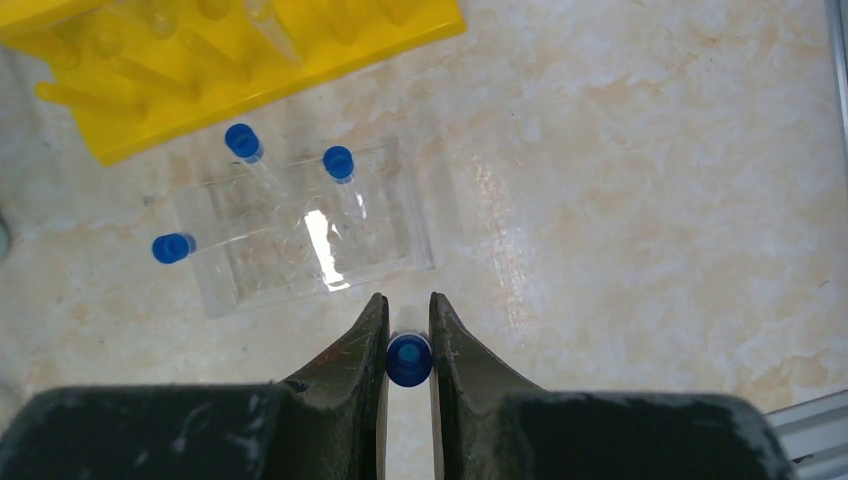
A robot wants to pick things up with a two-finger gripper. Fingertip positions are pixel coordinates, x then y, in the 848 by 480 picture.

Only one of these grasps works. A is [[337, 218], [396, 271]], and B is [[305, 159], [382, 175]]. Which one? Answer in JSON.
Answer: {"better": "B", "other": "misses"}

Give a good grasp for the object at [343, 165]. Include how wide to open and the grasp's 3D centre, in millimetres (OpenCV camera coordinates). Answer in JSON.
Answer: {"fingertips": [[310, 167], [378, 167]], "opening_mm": 34, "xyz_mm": [-40, -38, 220]}

